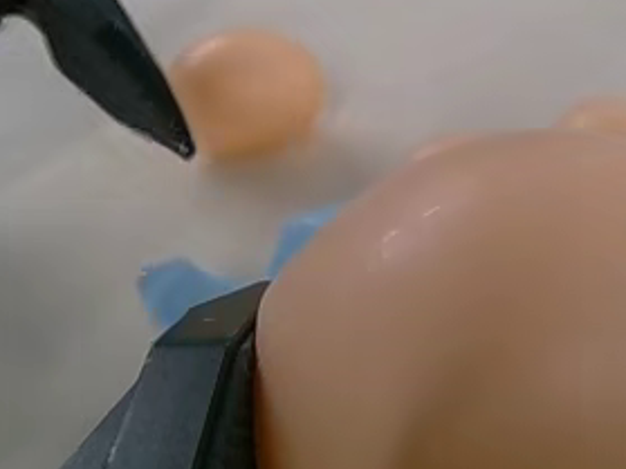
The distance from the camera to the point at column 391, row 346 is 7.0 cm.
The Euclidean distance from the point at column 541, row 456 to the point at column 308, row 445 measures 1.9 cm.
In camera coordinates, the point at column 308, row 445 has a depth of 7.4 cm.
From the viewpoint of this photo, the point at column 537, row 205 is 7.2 cm away.
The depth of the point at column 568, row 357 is 6.8 cm.
